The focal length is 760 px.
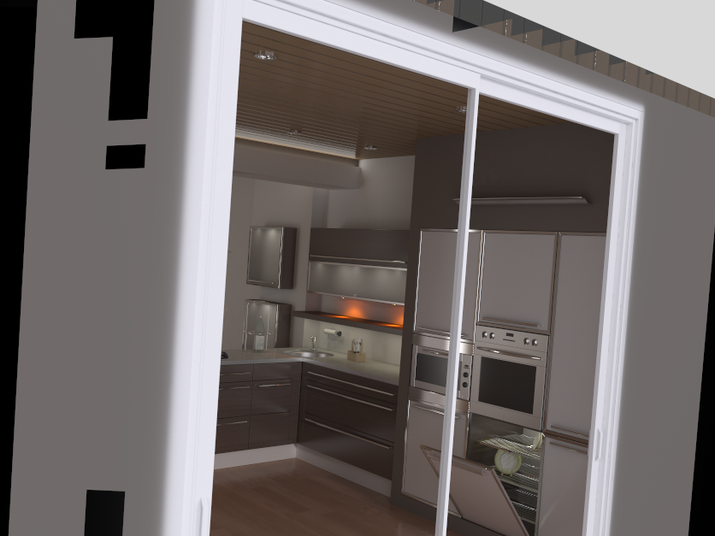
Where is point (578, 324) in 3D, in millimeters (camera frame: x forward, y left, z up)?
(4425, -1303, -333)

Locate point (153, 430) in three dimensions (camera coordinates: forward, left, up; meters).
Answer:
(2.10, 0.56, -0.45)

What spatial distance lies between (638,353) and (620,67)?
1380 mm

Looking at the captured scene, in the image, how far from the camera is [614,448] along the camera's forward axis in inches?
143

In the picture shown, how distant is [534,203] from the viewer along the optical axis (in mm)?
4638

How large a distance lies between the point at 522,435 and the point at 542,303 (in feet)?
3.99

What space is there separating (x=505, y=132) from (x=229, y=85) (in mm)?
3013

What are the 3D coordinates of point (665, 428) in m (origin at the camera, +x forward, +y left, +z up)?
(3.94, -1.63, -0.85)

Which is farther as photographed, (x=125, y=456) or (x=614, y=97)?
(x=614, y=97)

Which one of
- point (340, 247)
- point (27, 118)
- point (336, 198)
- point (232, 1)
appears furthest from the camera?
point (336, 198)

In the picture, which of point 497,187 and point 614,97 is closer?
point 614,97

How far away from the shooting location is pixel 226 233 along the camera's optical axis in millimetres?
2246

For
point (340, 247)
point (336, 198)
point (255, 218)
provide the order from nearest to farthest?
1. point (340, 247)
2. point (336, 198)
3. point (255, 218)

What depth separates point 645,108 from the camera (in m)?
3.62

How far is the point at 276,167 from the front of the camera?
640 cm

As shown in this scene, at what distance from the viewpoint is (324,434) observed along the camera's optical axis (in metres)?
6.30

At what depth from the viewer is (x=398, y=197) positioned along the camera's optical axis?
6.56m

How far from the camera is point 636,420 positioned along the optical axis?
12.3ft

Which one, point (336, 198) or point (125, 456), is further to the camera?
point (336, 198)

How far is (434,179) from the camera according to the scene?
539cm

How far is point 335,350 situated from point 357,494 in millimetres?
1693

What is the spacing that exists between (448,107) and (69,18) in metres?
2.76

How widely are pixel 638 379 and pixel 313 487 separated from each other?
2.98 meters
